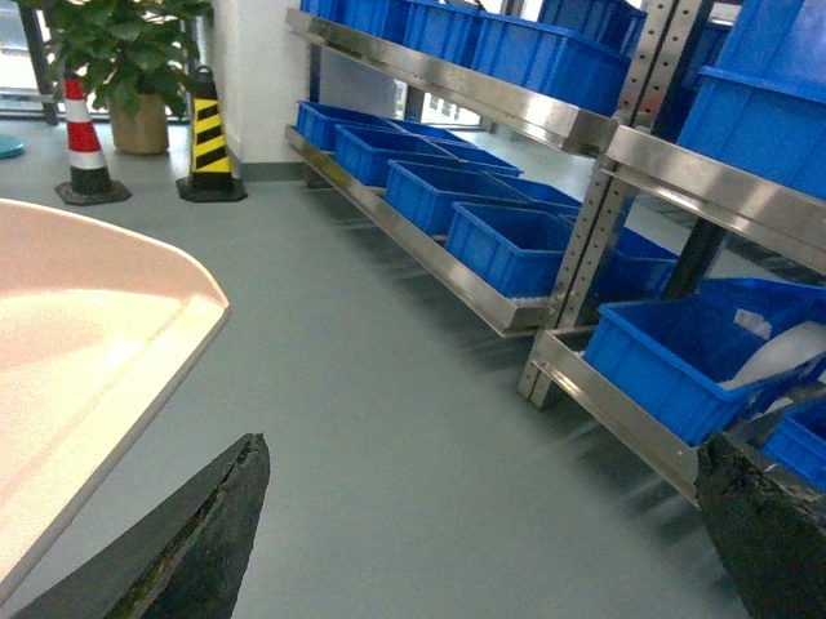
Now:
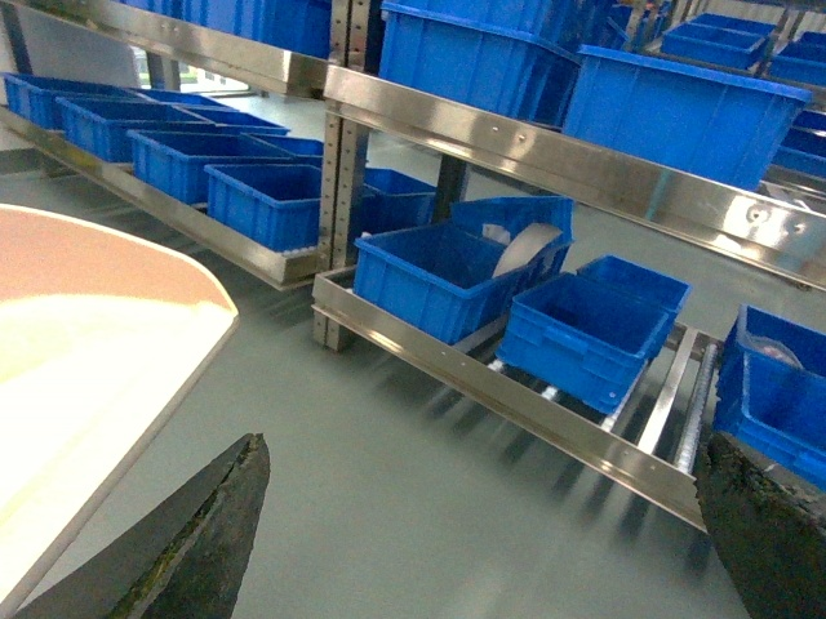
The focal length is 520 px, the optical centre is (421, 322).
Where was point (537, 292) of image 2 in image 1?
[810, 407]
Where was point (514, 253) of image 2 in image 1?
[777, 352]
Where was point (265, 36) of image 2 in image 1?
[551, 90]
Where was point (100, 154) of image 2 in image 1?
[358, 176]
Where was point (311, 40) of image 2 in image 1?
[597, 96]
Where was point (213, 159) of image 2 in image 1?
[460, 196]
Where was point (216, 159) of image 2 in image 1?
[463, 196]
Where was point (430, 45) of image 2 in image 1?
[754, 116]
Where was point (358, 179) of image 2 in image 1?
[611, 241]
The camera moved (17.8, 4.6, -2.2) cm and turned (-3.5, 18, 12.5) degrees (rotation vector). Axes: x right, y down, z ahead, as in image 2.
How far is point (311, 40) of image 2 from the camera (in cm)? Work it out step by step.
Same point in image 1: (597, 96)
Lens distortion: small
Without the rotation = (597, 96) rotated by (3.5, -18, -12.5) degrees = (376, 52)
Shift in x = 376 - 311 = 65 px
Pixels from centre = 376 - 421 = -45 px
Depth = (focal length * move right - pixels from centre * move ahead) / shift = (520 * 17.8 - (-45) * (-2.2)) / 65 = (9256 - 99) / 65 = 9157 / 65 = 140.9 cm
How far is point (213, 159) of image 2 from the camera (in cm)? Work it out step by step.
Same point in image 1: (460, 196)
Lens distortion: small
Without the rotation = (460, 196) rotated by (3.5, -18, -12.5) degrees = (261, 169)
Shift in x = 261 - 213 = 48 px
Pixels from centre = 261 - 421 = -160 px
Depth = (focal length * move right - pixels from centre * move ahead) / shift = (520 * 17.8 - (-160) * (-2.2)) / 48 = (9256 - 352) / 48 = 8904 / 48 = 185.5 cm
